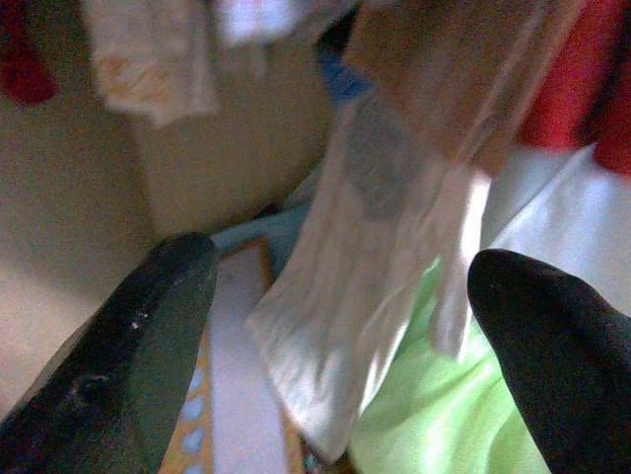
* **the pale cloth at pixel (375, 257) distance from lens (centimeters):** 39.3
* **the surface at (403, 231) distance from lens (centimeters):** 34.8
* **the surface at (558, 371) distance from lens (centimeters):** 6.9
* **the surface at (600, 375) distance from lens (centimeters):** 6.0
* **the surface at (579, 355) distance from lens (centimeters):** 6.4
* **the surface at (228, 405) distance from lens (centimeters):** 48.0
